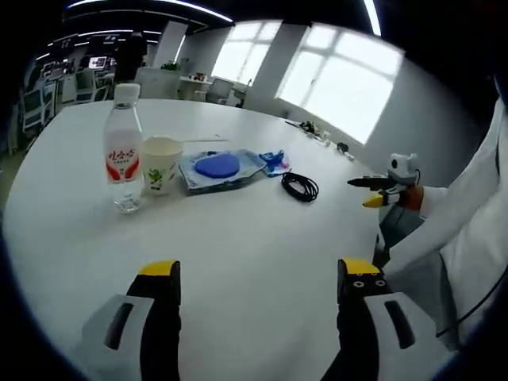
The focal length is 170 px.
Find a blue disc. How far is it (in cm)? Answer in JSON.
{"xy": [218, 167], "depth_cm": 35.6}
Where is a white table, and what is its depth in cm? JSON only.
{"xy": [263, 237], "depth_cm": 26.8}
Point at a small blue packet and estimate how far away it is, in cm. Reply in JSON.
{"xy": [275, 159], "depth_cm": 50.4}
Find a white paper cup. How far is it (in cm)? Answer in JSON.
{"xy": [160, 165], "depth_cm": 21.1}
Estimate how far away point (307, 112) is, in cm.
233.7
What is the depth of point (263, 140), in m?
0.695
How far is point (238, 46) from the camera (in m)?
2.916
